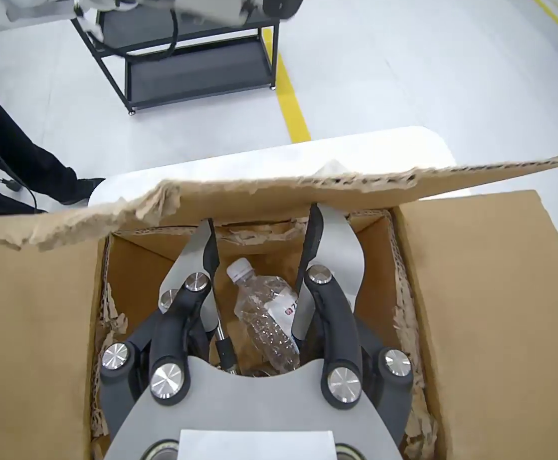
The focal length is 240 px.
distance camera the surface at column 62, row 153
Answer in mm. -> 1118 mm
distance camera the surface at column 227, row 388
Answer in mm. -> 60 mm
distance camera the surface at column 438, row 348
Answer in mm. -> 166 mm
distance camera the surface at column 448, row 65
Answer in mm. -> 1406 mm
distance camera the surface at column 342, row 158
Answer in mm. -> 393 mm
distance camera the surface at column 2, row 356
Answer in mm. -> 149 mm
